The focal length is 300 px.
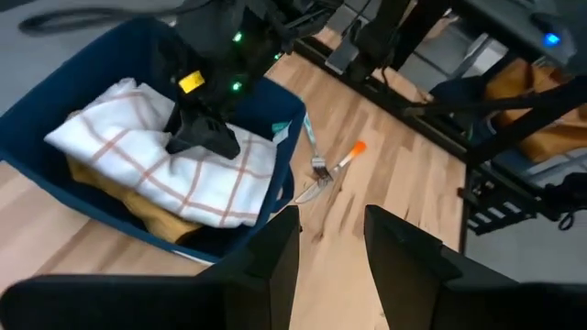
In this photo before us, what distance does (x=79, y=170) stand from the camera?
0.404 metres

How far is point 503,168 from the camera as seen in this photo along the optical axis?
933 mm

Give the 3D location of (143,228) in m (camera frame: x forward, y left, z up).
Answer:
(0.418, 0.216, -0.087)

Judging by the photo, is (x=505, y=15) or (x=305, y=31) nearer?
(x=305, y=31)

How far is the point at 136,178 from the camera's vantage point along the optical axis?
0.370m

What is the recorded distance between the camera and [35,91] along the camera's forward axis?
318 mm

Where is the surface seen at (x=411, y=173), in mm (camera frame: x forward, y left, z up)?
(764, -297, -16)

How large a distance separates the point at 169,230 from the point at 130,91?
0.200 m

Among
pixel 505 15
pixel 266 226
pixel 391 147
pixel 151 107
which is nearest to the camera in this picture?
pixel 266 226

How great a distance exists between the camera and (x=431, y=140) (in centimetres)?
88.3

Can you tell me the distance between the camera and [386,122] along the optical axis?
2.731 ft

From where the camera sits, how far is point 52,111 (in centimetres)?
34.0

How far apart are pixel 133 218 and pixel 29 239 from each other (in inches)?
4.51

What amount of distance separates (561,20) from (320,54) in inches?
42.12

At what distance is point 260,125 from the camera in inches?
21.12

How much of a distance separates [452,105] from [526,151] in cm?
116.8

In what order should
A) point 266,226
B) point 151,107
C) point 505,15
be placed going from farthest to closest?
point 505,15
point 151,107
point 266,226

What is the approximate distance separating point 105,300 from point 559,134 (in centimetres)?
219.2

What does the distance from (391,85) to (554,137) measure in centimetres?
135.4

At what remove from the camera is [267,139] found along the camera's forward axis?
54.4 cm

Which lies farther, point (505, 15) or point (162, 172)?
point (505, 15)

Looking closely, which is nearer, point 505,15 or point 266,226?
point 266,226

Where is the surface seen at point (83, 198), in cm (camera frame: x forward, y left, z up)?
(40.3, 29.2, -4.2)
